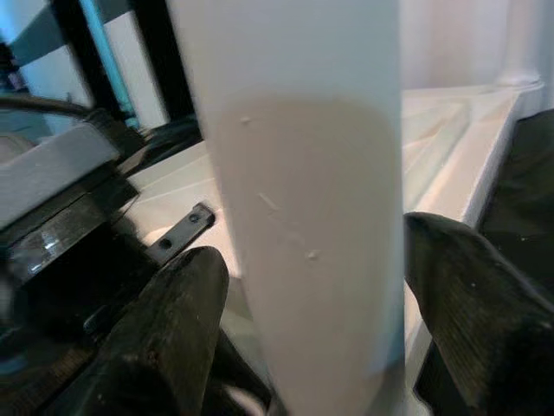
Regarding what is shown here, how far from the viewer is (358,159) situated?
0.227ft

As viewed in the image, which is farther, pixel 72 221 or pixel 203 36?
pixel 72 221

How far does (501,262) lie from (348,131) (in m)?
0.04

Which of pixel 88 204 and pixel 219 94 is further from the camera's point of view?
pixel 88 204

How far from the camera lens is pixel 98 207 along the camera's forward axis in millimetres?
94

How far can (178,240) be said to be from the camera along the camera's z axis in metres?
0.14

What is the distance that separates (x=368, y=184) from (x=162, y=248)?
0.09m

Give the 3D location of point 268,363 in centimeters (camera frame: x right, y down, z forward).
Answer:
(-0.3, 4.3, 9.5)

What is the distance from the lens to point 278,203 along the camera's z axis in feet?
0.23

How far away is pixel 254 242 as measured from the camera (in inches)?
3.04

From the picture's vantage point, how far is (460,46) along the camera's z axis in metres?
0.51

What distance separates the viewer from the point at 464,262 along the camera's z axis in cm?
7.0

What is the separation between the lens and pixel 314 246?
74 mm

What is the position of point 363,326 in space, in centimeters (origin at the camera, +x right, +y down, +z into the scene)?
(2.0, 2.9, 8.2)

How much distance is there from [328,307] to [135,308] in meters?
0.04

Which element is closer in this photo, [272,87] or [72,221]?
[272,87]

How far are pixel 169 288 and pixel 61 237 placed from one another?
0.125ft

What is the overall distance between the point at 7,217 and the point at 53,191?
0.01 meters

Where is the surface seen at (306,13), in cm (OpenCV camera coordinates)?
(0.5, -3.3, 6.0)

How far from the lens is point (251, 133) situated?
0.223 ft

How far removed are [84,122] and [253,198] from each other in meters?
0.06
